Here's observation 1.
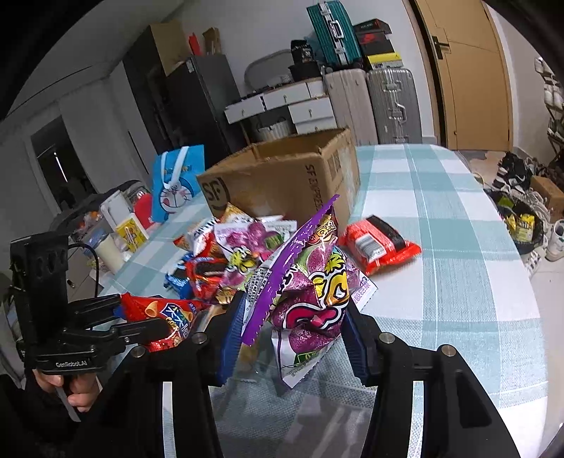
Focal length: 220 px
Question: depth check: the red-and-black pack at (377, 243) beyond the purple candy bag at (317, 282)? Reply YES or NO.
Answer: YES

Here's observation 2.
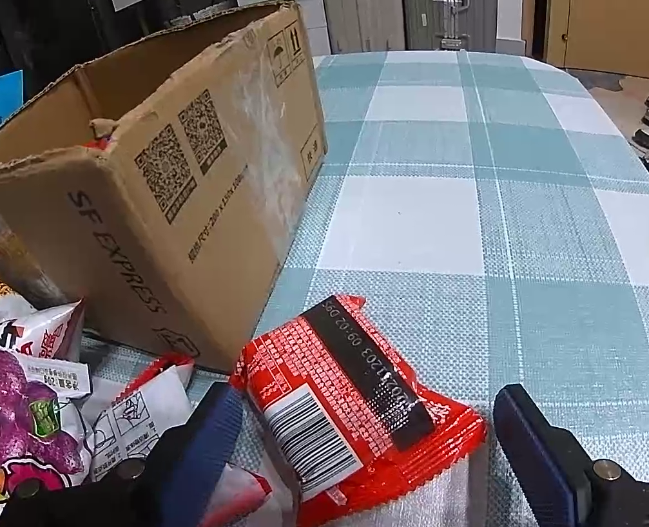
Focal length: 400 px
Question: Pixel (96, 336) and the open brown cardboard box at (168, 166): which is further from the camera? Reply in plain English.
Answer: Pixel (96, 336) is farther.

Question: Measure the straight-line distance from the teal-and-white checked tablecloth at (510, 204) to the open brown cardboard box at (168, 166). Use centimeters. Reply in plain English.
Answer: Estimated: 18.6 centimeters.

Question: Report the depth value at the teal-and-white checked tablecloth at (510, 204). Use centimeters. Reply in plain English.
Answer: The camera is 21.4 centimeters from the teal-and-white checked tablecloth at (510, 204).

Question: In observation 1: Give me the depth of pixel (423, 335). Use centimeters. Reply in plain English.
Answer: 15.0 centimeters.

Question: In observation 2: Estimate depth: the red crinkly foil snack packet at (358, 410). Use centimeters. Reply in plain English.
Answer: It's about 11.8 centimeters away.

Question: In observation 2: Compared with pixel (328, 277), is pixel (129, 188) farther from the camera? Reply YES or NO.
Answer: NO

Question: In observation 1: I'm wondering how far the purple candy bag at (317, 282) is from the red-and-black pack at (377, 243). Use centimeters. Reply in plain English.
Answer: I get 13.0 centimeters.

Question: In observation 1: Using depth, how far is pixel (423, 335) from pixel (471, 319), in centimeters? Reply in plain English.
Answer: Looks like 5.3 centimeters.

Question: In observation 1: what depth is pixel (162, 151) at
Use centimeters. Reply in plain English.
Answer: Maybe 262.6 centimeters.

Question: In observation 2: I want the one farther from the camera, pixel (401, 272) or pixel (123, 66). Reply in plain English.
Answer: Pixel (123, 66).

